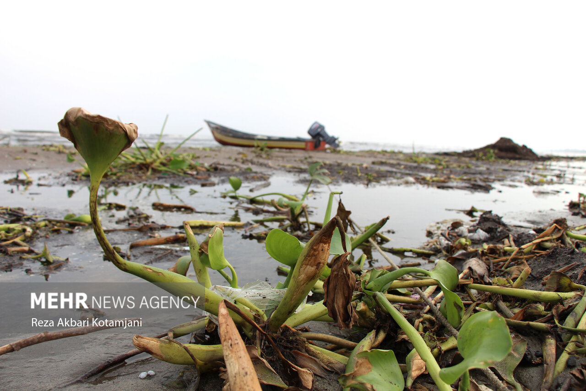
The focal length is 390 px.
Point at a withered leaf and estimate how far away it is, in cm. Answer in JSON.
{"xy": [340, 292], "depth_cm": 48.1}
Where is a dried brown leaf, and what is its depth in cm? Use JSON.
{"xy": [236, 354], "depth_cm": 42.5}
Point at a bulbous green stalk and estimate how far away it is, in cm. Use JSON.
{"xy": [153, 272], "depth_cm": 49.1}
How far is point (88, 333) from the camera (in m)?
0.578
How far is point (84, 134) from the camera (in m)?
0.452
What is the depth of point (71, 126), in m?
0.447
